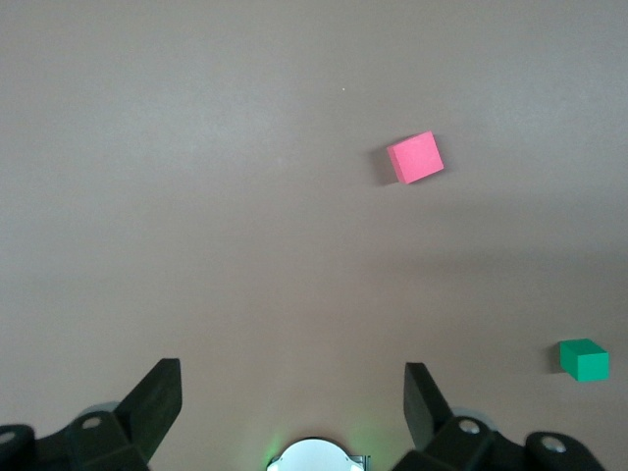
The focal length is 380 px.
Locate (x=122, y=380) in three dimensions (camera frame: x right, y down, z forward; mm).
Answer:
(-372, 268, 720)

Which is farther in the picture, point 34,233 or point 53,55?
point 34,233

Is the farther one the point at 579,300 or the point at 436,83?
the point at 579,300

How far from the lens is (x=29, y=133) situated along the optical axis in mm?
629

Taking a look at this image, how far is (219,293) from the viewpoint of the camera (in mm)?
675

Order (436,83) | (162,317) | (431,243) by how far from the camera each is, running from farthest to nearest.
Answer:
(162,317) > (431,243) > (436,83)

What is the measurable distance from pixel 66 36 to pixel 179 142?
0.235 metres

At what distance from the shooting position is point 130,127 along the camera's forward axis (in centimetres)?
62.0

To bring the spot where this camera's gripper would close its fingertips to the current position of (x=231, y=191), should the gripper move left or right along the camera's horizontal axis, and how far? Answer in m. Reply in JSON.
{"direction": "left", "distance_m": 0.134}

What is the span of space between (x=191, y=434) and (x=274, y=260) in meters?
0.393

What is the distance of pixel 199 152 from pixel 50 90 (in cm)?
26.0

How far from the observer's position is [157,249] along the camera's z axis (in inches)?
26.09

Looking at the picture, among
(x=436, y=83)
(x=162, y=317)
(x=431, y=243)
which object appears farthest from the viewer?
(x=162, y=317)

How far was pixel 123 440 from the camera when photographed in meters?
0.095

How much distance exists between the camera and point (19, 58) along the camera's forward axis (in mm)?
605

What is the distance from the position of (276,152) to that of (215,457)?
0.604 m

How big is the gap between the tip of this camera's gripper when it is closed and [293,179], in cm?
49.2

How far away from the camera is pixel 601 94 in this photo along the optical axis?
22.93 inches

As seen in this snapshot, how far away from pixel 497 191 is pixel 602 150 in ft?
0.570

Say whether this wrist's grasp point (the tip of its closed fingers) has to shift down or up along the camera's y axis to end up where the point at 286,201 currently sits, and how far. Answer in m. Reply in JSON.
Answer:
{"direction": "up", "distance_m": 0.126}

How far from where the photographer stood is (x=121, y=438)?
9.7 cm

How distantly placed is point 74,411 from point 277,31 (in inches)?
31.23

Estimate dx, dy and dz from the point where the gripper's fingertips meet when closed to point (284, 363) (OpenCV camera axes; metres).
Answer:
(-0.050, 0.166, 0.535)

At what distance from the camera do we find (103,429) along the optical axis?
0.332 feet

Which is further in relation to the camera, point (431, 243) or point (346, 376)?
point (346, 376)

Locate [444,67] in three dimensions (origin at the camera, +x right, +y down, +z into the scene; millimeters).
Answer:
(197, -266, 583)

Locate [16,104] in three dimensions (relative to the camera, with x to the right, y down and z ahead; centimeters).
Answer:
(-49.4, -22.2, 62.0)
